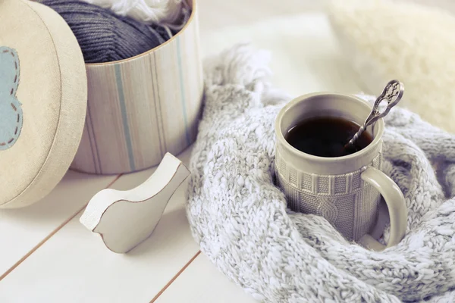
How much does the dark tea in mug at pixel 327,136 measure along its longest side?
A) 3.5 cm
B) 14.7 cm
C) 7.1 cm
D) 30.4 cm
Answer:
C)
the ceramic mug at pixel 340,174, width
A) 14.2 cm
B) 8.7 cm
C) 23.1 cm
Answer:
B)
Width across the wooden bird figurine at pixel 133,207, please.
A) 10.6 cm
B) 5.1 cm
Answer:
B)
